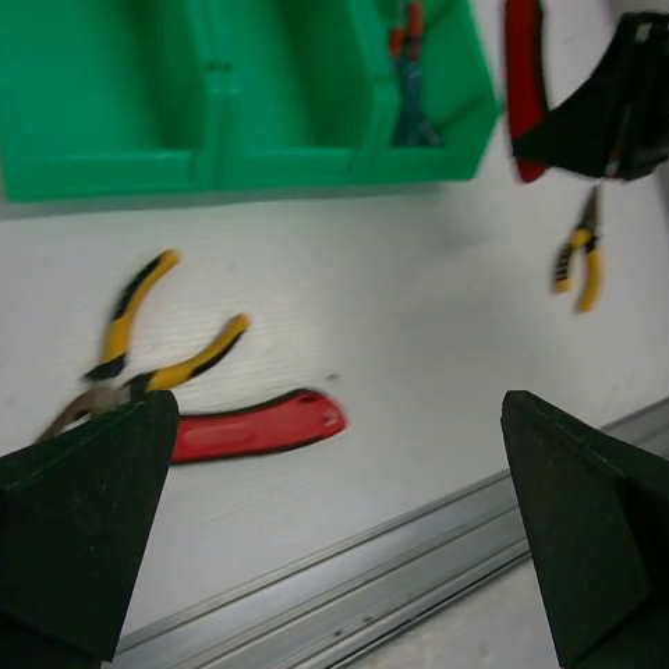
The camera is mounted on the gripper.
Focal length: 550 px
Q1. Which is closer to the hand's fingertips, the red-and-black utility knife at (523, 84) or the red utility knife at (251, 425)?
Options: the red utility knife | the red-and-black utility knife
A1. the red utility knife

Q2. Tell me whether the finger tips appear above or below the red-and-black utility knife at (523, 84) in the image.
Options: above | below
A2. below

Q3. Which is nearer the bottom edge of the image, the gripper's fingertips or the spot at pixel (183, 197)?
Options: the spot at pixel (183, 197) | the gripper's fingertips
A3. the gripper's fingertips

